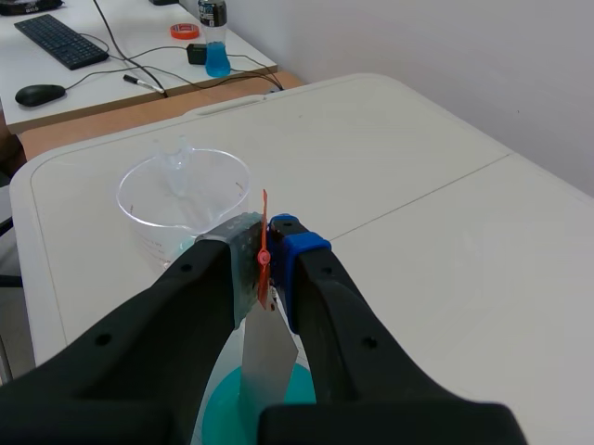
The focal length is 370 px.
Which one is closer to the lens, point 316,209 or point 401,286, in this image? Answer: Point 401,286.
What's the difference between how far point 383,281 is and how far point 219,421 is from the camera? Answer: 9.9 cm.
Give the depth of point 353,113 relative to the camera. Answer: 51.1 cm.
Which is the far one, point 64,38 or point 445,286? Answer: Point 64,38.
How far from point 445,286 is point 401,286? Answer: 3.9 cm.
